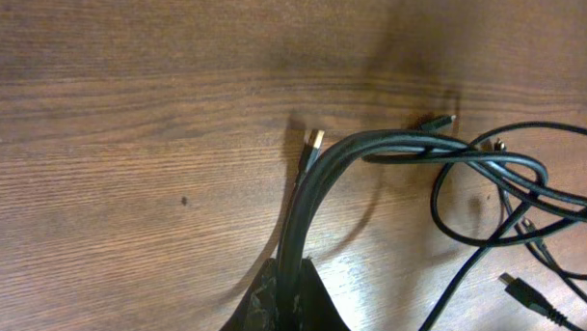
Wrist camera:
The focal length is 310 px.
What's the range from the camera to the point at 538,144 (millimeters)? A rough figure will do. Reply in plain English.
Roughly 357 mm.

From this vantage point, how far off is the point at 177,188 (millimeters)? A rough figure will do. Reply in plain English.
Around 193 mm.

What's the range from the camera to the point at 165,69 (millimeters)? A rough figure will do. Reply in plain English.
That's 186 mm.

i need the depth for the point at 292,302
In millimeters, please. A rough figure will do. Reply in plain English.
About 77 mm from the camera.

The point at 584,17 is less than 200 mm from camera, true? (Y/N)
N

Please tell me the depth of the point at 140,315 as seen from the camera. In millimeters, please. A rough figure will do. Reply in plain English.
I'd estimate 188 mm.

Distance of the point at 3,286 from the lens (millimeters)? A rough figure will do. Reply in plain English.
Close to 160 mm.

